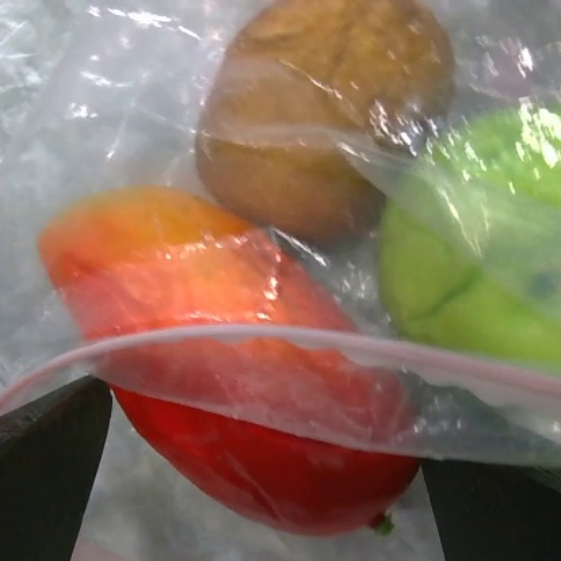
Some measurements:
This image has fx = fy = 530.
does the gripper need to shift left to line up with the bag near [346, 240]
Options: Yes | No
No
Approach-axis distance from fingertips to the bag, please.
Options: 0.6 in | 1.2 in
1.2 in
